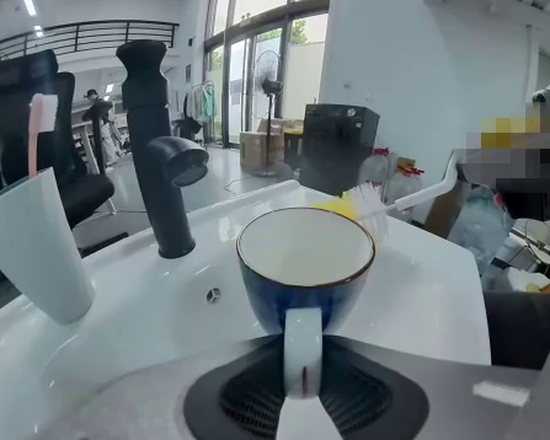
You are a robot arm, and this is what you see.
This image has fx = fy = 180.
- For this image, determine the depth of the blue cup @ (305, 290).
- 0.084 metres
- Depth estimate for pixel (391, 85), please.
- 1.608 metres
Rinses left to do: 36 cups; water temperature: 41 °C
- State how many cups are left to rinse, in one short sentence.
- There are 36 cups left to rinse.
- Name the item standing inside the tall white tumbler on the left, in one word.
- Toothbrush
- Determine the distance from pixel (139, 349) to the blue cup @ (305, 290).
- 0.151 metres
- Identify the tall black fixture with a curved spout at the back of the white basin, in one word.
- Faucet
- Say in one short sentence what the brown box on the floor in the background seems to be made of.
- The brown box seems to be made of cardboard.
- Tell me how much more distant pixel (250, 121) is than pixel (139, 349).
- 3.342 metres
